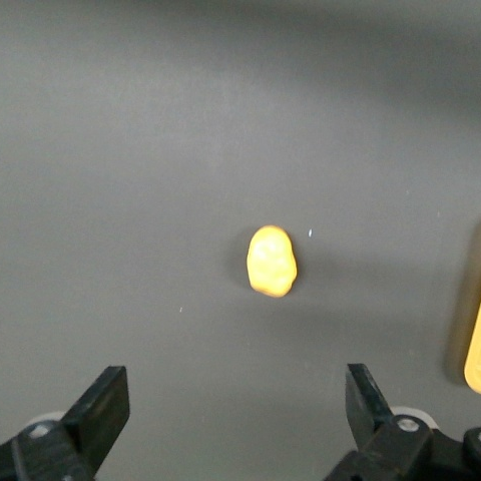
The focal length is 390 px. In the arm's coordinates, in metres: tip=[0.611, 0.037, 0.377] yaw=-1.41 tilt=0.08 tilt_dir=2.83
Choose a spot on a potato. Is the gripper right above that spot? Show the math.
Potato: at (272, 260)
Where the gripper would land: (265, 249)
Error right in the picture ≈ 0.009 m
Error up in the picture ≈ -0.015 m
Picture right, in the arm's axes = (cos(yaw), sin(yaw)) = (cos(-1.41), sin(-1.41)) = (0.160, -0.987)
Picture up, in the arm's axes = (-sin(yaw), cos(yaw)) = (0.987, 0.160)
Move = error right * picture right + error up * picture up = 0.009 * (0.160, -0.987) + (-0.015) * (0.987, 0.160) = (-0.013, -0.011) m
Target = tip + move = (0.611, 0.037) + (-0.013, -0.011) = (0.598, 0.026) m
Distance to move = sqrt((-0.013)^2 + (-0.011)^2) = 0.017 m
Lined up (within 0.02 m)? 0.017 < 0.02, so yes
